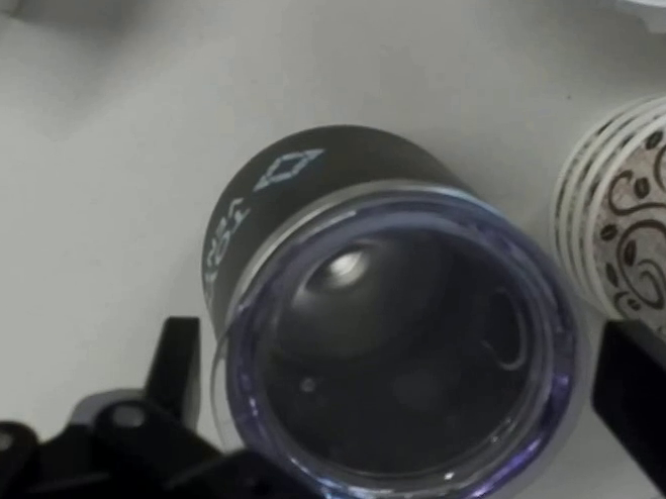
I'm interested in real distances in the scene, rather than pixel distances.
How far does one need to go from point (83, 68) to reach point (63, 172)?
3.7 cm

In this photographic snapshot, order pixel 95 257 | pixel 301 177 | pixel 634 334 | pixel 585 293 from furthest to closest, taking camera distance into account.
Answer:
pixel 585 293
pixel 95 257
pixel 301 177
pixel 634 334

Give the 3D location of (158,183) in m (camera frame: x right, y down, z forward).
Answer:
(-0.063, -0.024, 0.262)

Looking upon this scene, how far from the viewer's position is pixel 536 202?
29.2cm

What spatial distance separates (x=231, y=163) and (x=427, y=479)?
0.134 metres

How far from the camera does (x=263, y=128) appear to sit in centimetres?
26.4

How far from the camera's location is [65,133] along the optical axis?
0.825 ft

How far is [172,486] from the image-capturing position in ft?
0.302

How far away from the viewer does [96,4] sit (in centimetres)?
24.2

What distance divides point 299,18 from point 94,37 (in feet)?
0.230

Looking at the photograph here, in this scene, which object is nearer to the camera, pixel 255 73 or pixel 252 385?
pixel 252 385

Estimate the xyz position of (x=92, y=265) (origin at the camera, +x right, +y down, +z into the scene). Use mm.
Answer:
(-89, 6, 266)

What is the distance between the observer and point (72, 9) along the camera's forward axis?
9.49 inches

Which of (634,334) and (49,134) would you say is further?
(49,134)

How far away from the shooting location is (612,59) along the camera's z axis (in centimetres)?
28.1

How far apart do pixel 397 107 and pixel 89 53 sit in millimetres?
110

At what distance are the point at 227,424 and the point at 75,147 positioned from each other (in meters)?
0.129

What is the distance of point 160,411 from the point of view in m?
0.115

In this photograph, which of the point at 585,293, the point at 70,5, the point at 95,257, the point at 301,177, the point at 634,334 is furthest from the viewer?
the point at 585,293

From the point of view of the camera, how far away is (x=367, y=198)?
16.5 centimetres

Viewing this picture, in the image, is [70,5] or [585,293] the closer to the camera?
[70,5]

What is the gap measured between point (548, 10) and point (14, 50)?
0.185 m

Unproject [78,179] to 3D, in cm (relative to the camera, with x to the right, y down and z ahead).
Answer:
(-9.1, -2.5, 25.7)
